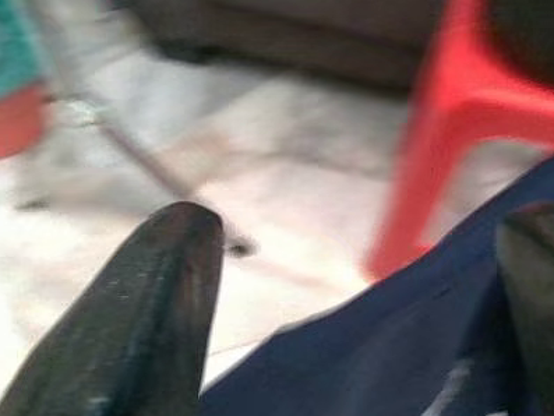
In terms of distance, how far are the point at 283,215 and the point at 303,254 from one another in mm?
82

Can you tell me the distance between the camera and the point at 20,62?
0.904 meters

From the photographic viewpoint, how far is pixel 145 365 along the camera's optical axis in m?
0.062

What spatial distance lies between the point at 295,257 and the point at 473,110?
1.327ft

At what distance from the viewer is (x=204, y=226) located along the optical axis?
3.61 inches

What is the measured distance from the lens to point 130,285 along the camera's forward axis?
70mm

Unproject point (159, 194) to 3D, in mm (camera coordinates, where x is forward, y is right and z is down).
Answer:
(992, -201, -23)

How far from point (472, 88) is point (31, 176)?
0.758 m

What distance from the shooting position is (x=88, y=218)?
96.6 cm

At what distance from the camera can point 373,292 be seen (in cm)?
19.6

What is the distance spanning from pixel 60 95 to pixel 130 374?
758mm

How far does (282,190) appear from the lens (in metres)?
1.000

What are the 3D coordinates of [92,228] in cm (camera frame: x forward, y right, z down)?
(95.6, -30.2, 3.3)

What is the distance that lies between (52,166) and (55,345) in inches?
40.64

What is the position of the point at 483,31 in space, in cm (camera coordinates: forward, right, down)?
(64.8, 24.6, -21.1)

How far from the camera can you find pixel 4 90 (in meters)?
0.903

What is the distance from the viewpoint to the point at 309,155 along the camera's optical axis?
1045mm
